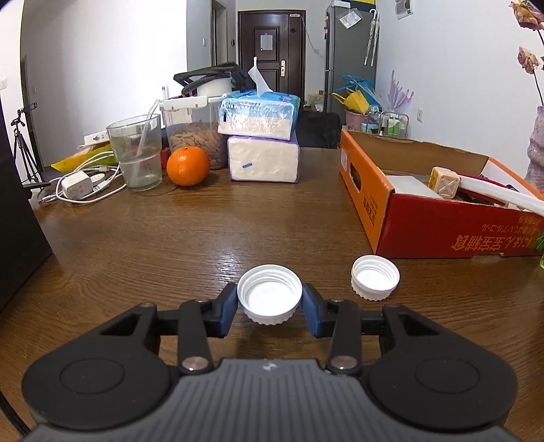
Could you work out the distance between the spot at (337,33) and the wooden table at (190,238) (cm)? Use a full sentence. The straight-line distance between the spot at (337,33) and the wooden table at (190,238) is 297.8 centimetres.
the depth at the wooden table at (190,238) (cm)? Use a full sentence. The camera sees the wooden table at (190,238) at a depth of 25.9 centimetres.
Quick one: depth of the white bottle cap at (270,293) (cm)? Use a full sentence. The range from the camera to the white bottle cap at (270,293) is 14.4 centimetres.
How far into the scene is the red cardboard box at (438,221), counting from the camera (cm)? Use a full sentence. Looking through the camera, the red cardboard box at (438,221) is about 19.6 centimetres away.
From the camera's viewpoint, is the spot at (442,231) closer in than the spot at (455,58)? Yes
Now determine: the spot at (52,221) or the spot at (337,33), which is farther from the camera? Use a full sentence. Between the spot at (52,221) and the spot at (337,33), the greater distance from the camera belongs to the spot at (337,33).
